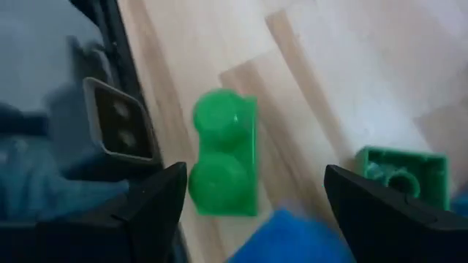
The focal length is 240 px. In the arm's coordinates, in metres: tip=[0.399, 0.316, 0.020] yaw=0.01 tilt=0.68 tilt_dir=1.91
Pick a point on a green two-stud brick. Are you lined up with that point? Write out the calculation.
Green two-stud brick: at (222, 164)
Where the gripper would land, going straight down: (264, 177)
Offset right in the picture ~ -0.015 m
Offset up in the picture ~ 0.003 m
Picture right, in the arm's axes = (cos(yaw), sin(yaw)) = (cos(0.01), sin(0.01)) = (1.000, 0.010)
Picture up, in the arm's axes = (-sin(yaw), cos(yaw)) = (-0.010, 1.000)
Move = offset right * picture right + offset up * picture up = -0.015 * (1.000, 0.010) + 0.003 * (-0.010, 1.000) = (-0.015, 0.003) m
Goal = tip + move = (0.399, 0.316) + (-0.015, 0.003) = (0.384, 0.319) m
Length of the move = sqrt((-0.015)**2 + 0.003**2) = 0.015 m
Lined up (within 0.02 m)? 0.015 < 0.02, so yes
